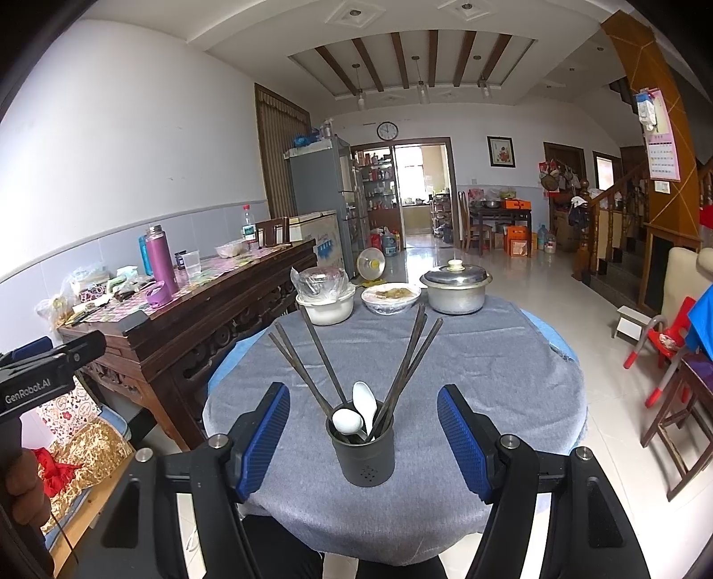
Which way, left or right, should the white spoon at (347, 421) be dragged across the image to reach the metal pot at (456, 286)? Right.
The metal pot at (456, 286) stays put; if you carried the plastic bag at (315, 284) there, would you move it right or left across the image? Right.
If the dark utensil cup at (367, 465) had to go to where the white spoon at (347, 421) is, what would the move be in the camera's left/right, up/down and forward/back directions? 23mm to the left, 62mm up, 7mm back.
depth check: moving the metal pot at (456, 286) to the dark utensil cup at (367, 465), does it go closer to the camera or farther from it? Closer.
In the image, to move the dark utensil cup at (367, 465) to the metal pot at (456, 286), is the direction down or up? Up.
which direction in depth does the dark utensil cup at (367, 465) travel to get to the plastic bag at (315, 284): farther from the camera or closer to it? Farther.
